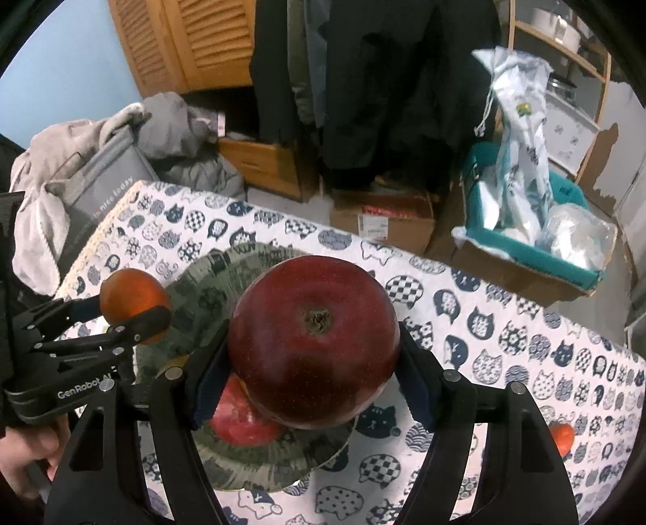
What's the range from the camera to pixel (300,361) (inches)? Reply in plain English.
Maybe 3.1 inches.

Depth to pixel (185,249), please. Report lengths in inches. Reply in plain English.
I'd estimate 12.9 inches.

Straight-line distance, the large dark red apple at (313,343) to pixel (279,129) (inches)? Reply in plain English.
They're about 20.6 inches apart.

Distance from camera to the plate at (232,464): does it exceed 3 inches?
Yes.

Tell me the distance between the camera and the large dark red apple at (313,343). Report lengths in inches. Reply in plain English.
Roughly 3.1 inches from the viewpoint.

